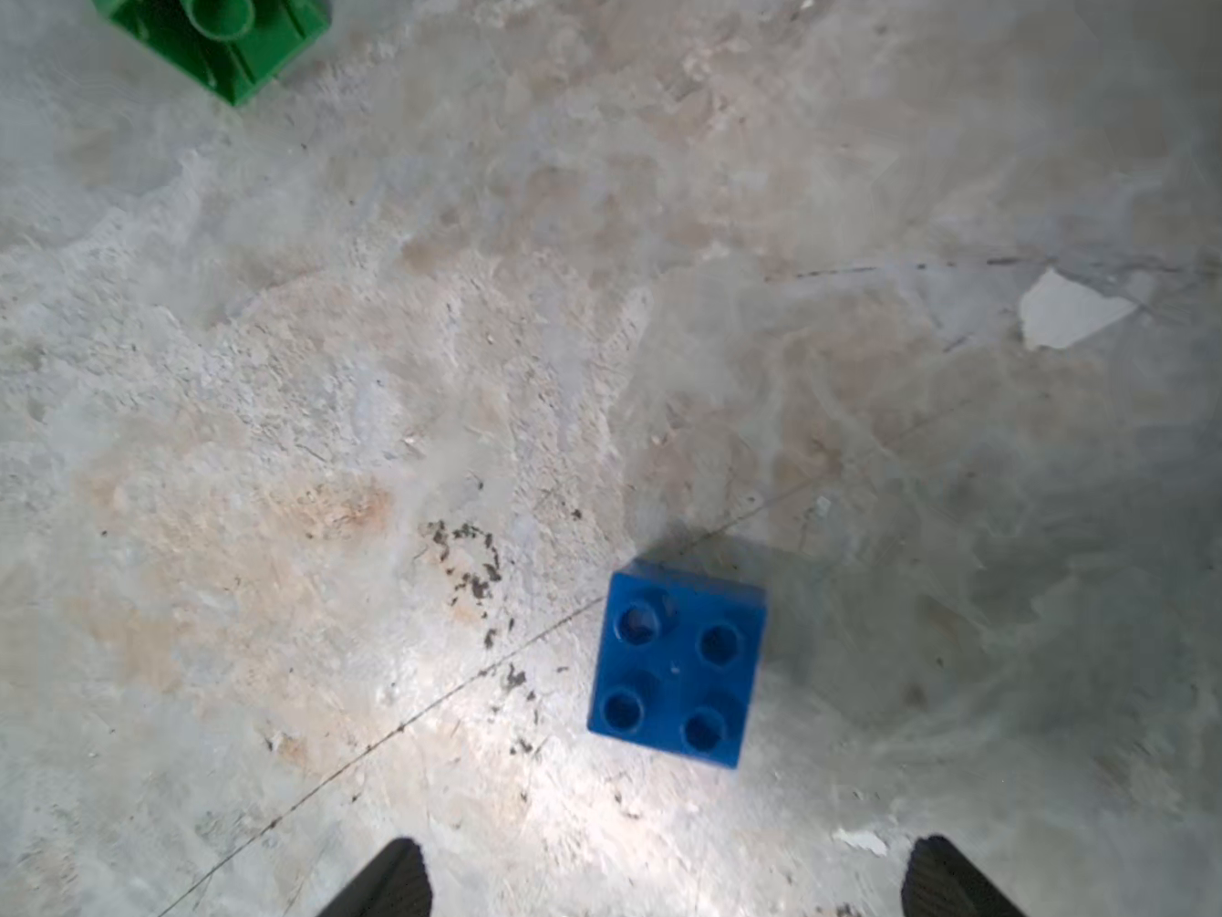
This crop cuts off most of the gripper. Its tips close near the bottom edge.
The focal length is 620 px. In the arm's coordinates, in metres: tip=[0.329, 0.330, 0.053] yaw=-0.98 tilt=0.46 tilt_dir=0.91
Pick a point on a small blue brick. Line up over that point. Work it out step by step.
Small blue brick: pixel (681, 633)
Going straight down, the gripper lands at: (687, 750)
Offset right in the picture ≈ 0.001 m
Offset up in the picture ≈ 0.029 m
Picture right, in the arm's axes = (cos(yaw), sin(yaw)) = (cos(-0.98), sin(-0.98)) = (0.557, -0.830)
Picture up, in the arm's axes = (-sin(yaw), cos(yaw)) = (0.830, 0.557)
Move = offset right × picture right + offset up × picture up = 0.001 × (0.557, -0.830) + 0.029 × (0.830, 0.557) = (0.025, 0.015) m
Target = tip + move = (0.329, 0.330) + (0.025, 0.015) = (0.354, 0.345) m
Distance to move = √(0.025² + 0.015²) = 0.029 m
Lined up to begin with (within 0.02 m)? 0.029 ≥ 0.02, so no
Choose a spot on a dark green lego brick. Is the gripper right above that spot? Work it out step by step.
Dark green lego brick: pixel (232, 29)
Going straight down, the gripper lands at: (687, 750)
Offset right in the picture ≈ -0.101 m
Offset up in the picture ≈ 0.151 m
Picture right, in the arm's axes = (cos(yaw), sin(yaw)) = (cos(-0.98), sin(-0.98)) = (0.557, -0.830)
Picture up, in the arm's axes = (-sin(yaw), cos(yaw)) = (0.830, 0.557)
Move = offset right × picture right + offset up × picture up = -0.101 × (0.557, -0.830) + 0.151 × (0.830, 0.557) = (0.069, 0.168) m
Target = tip + move = (0.329, 0.330) + (0.069, 0.168) = (0.398, 0.498) m
Distance to move = √(0.069² + 0.168²) = 0.182 m
Lined up (within 0.02 m)? 0.182 ≥ 0.02, so no
